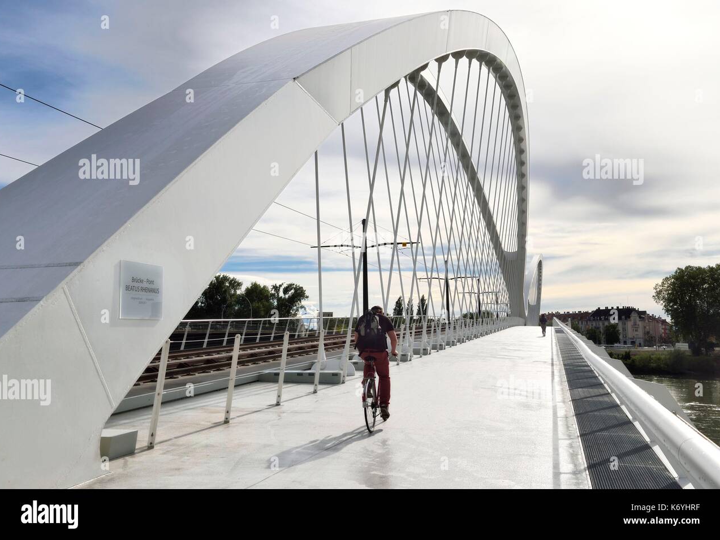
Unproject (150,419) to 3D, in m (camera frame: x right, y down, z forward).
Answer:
(-2.14, 1.52, 5.96)

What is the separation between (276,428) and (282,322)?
2192 centimetres

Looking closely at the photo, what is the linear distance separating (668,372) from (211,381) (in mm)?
64087

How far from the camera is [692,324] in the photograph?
2785 inches

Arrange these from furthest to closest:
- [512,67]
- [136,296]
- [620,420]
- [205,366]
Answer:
[512,67] → [205,366] → [620,420] → [136,296]

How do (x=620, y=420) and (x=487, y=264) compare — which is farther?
(x=487, y=264)

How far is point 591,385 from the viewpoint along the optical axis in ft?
25.4

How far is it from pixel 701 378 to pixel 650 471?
6667 cm

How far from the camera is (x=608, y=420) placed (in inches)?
212

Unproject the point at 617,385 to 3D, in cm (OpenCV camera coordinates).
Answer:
(177, 79, 401)

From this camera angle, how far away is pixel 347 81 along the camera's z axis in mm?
7692

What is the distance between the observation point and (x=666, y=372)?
61.3 metres

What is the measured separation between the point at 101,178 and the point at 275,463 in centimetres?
278

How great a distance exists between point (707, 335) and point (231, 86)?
7691cm

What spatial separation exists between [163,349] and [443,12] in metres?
9.64

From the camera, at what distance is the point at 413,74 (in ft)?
47.6

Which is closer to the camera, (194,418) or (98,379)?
(98,379)

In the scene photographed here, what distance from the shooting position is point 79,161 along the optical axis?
530 cm

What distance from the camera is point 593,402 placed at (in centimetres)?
646

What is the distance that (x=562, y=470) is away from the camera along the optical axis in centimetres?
396

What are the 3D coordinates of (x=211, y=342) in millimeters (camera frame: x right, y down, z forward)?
(-6073, 2968, 23971)

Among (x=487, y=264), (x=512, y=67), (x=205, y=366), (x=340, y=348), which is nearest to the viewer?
(x=205, y=366)
